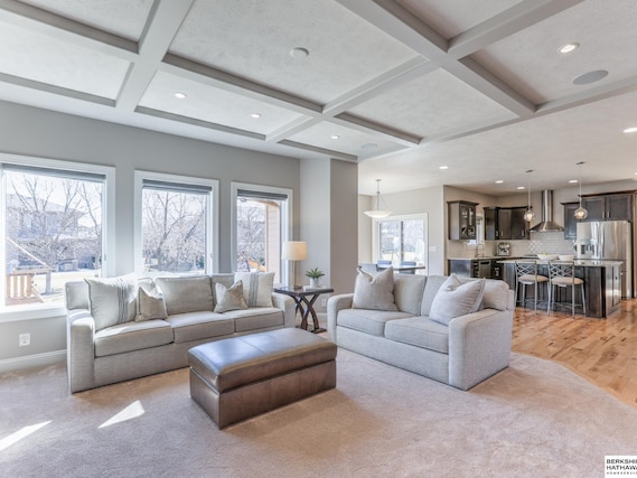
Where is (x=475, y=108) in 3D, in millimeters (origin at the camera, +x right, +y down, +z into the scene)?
(1690, -1408, 3587)

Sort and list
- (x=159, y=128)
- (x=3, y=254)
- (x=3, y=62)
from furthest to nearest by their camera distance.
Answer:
(x=159, y=128)
(x=3, y=254)
(x=3, y=62)

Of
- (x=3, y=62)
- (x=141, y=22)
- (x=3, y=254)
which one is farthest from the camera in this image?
(x=3, y=254)

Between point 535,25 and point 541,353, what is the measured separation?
3291mm

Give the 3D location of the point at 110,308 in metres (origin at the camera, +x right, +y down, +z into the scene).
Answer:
(-2.00, 0.67, 3.37)

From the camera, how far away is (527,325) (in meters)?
5.01

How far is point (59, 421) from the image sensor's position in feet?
8.17

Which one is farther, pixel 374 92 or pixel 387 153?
pixel 387 153

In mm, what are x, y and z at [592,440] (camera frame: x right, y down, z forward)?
(1727, 1268, 2066)

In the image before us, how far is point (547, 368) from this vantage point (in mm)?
3252

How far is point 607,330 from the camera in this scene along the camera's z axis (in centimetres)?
461

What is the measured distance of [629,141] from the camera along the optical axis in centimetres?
456

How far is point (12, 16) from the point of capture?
7.23ft

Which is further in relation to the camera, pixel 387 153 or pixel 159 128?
pixel 387 153

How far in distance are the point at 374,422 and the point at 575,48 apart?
10.2 ft

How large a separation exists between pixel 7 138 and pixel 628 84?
233 inches

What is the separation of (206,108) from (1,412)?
3.16 m

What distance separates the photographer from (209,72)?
2.93 m

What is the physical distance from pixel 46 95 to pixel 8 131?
24.6 inches

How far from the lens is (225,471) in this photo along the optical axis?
1.89 meters

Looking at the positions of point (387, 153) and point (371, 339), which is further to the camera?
point (387, 153)

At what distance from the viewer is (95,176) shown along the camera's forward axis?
159 inches

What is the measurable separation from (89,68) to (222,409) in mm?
2977
